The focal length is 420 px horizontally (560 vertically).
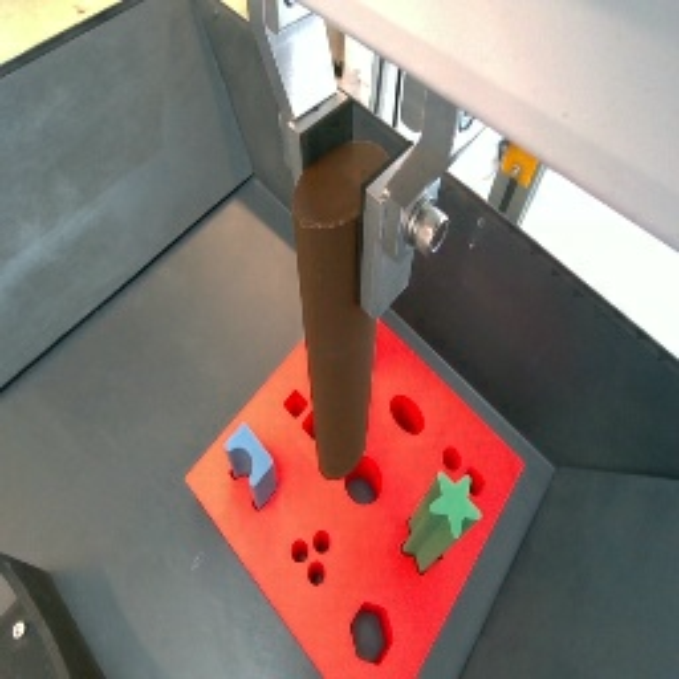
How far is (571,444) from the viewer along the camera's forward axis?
432mm

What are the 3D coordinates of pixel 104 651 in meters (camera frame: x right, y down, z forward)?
(-0.203, 0.209, 0.366)

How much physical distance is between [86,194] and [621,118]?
55.6 centimetres

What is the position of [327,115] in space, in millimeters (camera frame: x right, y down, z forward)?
(-1, -54, 132)

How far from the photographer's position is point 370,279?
0.131 meters

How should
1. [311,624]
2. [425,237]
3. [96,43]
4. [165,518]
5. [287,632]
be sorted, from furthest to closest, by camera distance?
[96,43] > [165,518] > [287,632] > [311,624] > [425,237]

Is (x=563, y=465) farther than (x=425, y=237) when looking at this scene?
Yes

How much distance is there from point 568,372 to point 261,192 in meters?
0.427

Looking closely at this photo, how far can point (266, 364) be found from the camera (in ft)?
1.597

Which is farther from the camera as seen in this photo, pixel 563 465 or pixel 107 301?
pixel 107 301

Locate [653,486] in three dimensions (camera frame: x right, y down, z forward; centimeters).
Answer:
(29.6, 10.2, 37.7)

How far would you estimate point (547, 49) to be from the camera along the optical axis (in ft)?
0.208

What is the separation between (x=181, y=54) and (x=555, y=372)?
1.781ft

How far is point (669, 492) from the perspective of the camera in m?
0.366

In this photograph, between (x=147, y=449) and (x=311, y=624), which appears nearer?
(x=311, y=624)

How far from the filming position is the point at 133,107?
51.6 centimetres

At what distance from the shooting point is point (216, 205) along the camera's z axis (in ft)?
1.909

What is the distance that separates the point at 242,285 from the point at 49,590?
1.010 feet

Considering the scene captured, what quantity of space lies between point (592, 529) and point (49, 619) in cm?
47.9

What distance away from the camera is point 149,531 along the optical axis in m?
0.408

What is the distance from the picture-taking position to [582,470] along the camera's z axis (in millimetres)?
432

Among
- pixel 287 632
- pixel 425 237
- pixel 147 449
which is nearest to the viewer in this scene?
pixel 425 237

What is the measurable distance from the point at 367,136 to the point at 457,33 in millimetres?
404
